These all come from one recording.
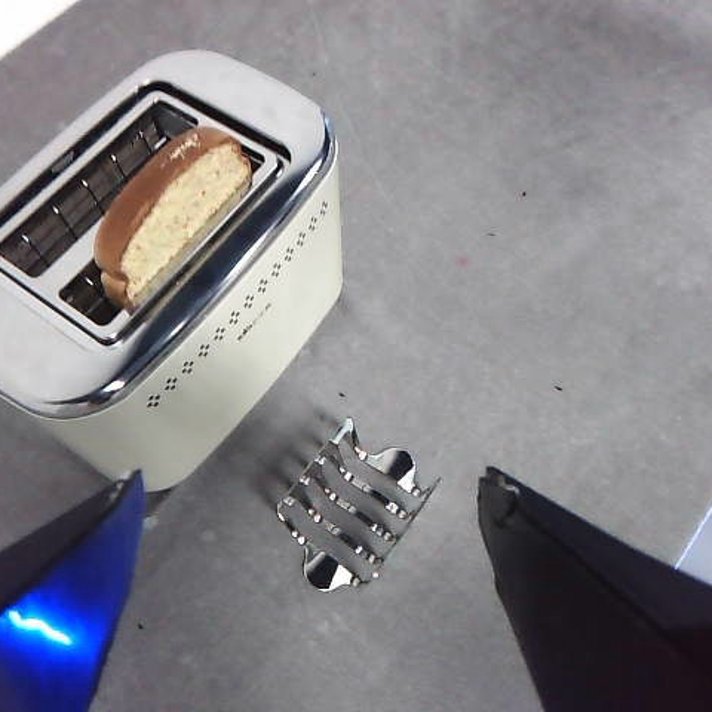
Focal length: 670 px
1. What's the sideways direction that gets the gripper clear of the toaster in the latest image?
right
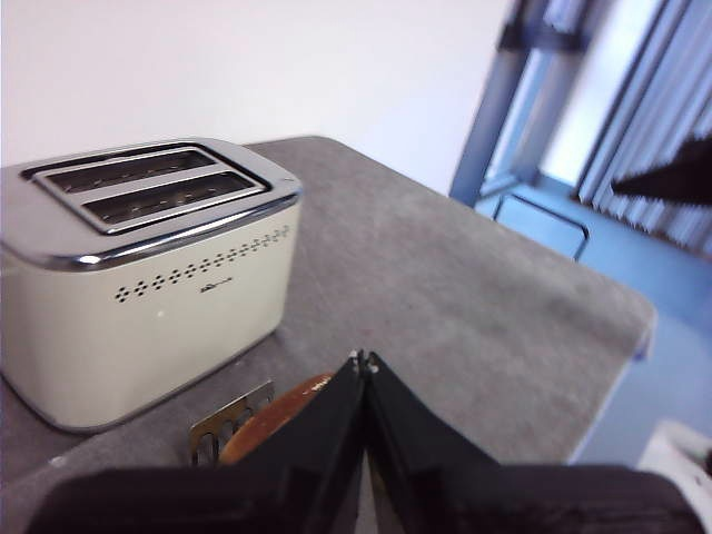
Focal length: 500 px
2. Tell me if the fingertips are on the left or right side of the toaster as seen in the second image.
right
